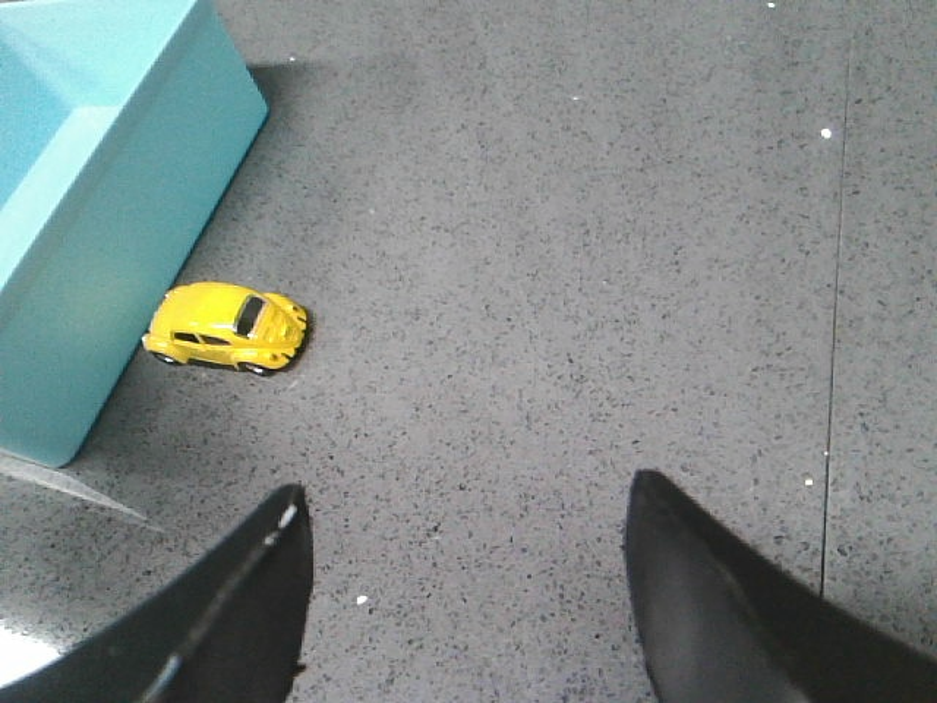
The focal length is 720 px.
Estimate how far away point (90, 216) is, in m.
0.418
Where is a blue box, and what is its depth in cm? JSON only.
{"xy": [135, 109], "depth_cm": 43.5}
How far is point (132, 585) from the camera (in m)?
0.382
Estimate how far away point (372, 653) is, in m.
0.325
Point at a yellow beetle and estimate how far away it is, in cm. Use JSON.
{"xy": [215, 322], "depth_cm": 40.8}
